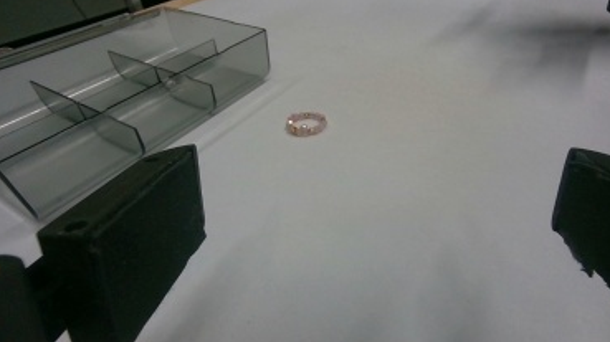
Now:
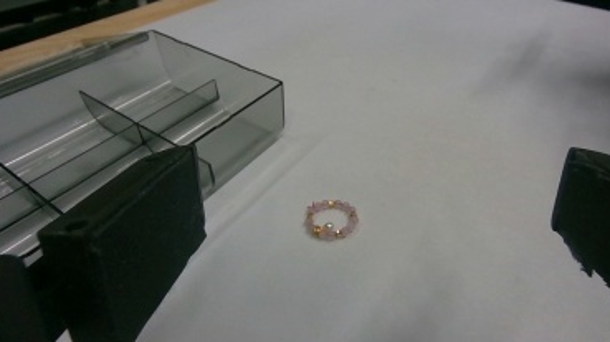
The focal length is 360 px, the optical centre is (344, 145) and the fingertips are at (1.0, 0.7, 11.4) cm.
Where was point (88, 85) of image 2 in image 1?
[114, 48]
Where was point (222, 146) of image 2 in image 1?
[221, 84]
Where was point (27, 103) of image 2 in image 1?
[67, 58]
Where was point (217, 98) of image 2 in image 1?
[216, 54]
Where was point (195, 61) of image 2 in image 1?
[197, 27]
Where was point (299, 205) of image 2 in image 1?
[281, 118]
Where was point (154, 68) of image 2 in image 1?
[165, 38]
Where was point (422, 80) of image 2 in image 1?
[385, 39]
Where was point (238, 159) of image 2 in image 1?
[234, 93]
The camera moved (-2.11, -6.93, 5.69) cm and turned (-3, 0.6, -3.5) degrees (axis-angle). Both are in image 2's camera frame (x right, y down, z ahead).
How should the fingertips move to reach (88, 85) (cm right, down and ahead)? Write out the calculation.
In image 1: (114, 48)
Lens distortion: small
Without the rotation = (114, 48) rotated by (3, -0.6, 3.5) degrees = (112, 12)
Shift in y = 12 - 85 = -73 px
Pixels from centre = 12 - 145 = -133 px
Depth = (focal length * move down - pixels from centre * move ahead) / shift = (360 * (-6.93) - (-133) * 5.69) / (-73) = (-2494.8 - (-756.77)) / (-73) = -1738.03 / (-73) = 23.8 cm
Right of the camera ~ -17.1 cm
Down from the camera ~ -4.0 cm
Offset = (right, down, depth) - fingertips = (-17.1, -4.0, 23.8) - (1.0, 0.7, 11.4) = (-18.1, -4.7, 12.4) cm
If I closed now, would that point be between the fingertips? no
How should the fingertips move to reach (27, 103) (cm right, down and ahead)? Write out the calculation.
In image 1: (67, 58)
Lens distortion: small
Without the rotation = (67, 58) rotated by (3, -0.6, 3.5) degrees = (63, 20)
Shift in y = 20 - 103 = -83 px
Pixels from centre = 20 - 145 = -125 px
Depth = (focal length * move down - pixels from centre * move ahead) / shift = (360 * (-6.93) - (-125) * 5.69) / (-83) = (-2494.8 - (-711.25)) / (-83) = -1783.55 / (-83) = 21.5 cm
Right of the camera ~ -19.1 cm
Down from the camera ~ -2.6 cm
Offset = (right, down, depth) - fingertips = (-19.1, -2.6, 21.5) - (1.0, 0.7, 11.4) = (-20.1, -3.3, 10.1) cm
If I closed now, would that point be between the fingertips? no
